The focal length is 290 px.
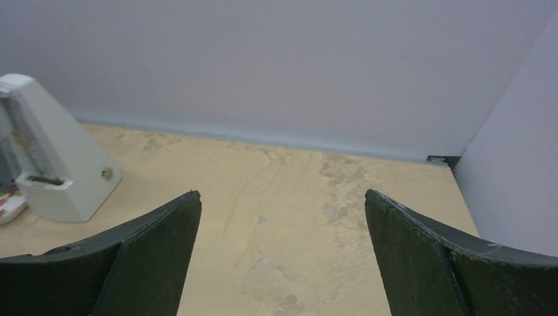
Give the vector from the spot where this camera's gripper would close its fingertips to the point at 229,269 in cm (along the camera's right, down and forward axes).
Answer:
(-7.2, 11.7, 23.2)

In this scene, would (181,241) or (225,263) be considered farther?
(225,263)

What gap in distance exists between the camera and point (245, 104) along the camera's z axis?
56.4 cm

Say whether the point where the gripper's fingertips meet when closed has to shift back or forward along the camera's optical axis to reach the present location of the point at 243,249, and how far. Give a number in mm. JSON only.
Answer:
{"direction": "forward", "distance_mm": 254}

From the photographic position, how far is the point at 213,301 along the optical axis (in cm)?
34.8

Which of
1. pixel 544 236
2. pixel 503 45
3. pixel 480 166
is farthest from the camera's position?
pixel 480 166

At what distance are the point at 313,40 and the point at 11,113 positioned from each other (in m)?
0.422

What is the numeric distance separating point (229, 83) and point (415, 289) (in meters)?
0.507

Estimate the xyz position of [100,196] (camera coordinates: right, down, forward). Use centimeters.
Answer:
(-28.6, 5.3, 44.0)

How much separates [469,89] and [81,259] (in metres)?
0.577

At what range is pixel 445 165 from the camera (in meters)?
0.570

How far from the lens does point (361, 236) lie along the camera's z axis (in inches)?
16.82

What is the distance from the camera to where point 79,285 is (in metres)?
0.062

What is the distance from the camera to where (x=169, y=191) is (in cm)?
47.4

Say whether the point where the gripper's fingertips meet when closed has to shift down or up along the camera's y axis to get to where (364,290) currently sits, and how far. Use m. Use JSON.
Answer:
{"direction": "down", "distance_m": 0.140}

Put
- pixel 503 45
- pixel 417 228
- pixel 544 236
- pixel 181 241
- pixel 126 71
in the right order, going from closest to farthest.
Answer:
pixel 417 228, pixel 181 241, pixel 544 236, pixel 503 45, pixel 126 71

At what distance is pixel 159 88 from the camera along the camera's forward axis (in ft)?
1.862

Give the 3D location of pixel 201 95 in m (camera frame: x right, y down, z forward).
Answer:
(-0.165, -0.131, 0.565)

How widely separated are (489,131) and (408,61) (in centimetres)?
19.5

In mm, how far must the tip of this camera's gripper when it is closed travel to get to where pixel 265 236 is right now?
285

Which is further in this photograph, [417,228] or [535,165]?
[535,165]

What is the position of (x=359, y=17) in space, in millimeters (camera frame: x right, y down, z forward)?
(116, -223, 437)

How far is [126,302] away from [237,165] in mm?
452

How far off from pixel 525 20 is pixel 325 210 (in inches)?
15.92

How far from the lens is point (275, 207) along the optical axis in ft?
1.513

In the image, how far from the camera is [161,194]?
0.469 metres
